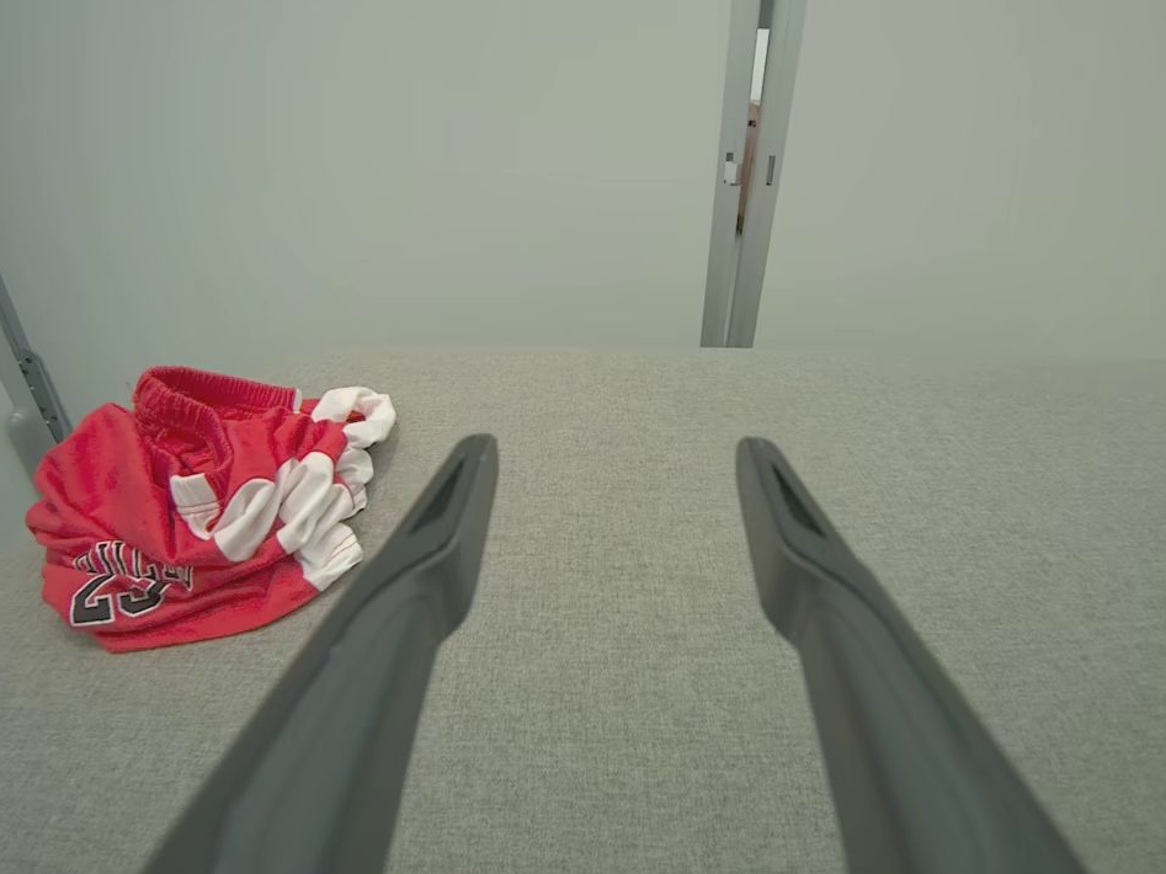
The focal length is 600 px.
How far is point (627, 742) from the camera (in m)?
0.219
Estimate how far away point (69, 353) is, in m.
0.875
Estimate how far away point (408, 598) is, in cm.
7.3
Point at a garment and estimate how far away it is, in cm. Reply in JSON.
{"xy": [201, 488], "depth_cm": 25.8}
